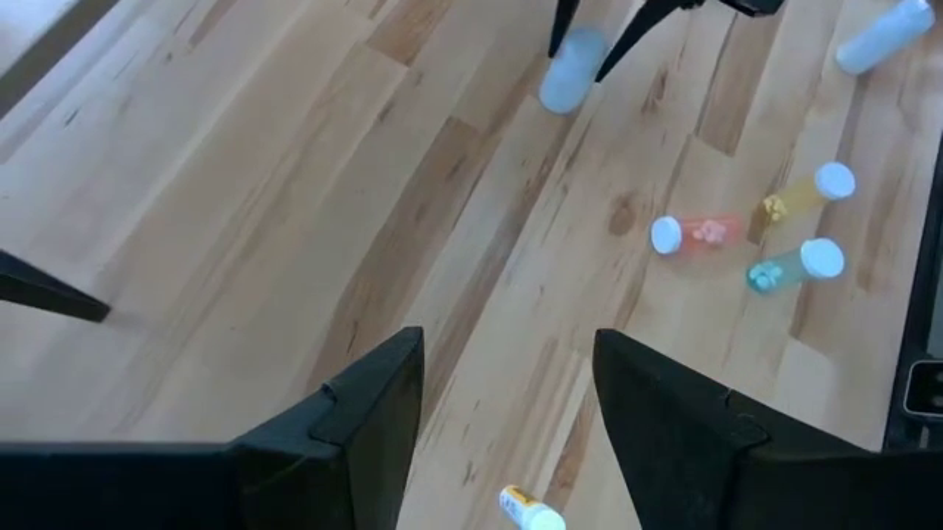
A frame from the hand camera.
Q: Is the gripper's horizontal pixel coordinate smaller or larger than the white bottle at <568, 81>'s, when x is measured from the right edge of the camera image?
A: larger
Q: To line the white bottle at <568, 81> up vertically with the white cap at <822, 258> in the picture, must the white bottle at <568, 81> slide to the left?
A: no
